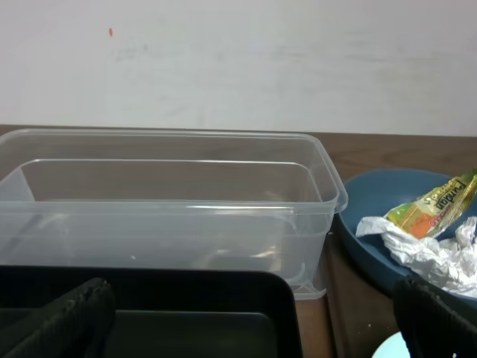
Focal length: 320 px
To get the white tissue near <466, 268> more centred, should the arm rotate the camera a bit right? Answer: Yes.
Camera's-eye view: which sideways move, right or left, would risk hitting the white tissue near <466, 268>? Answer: Right.
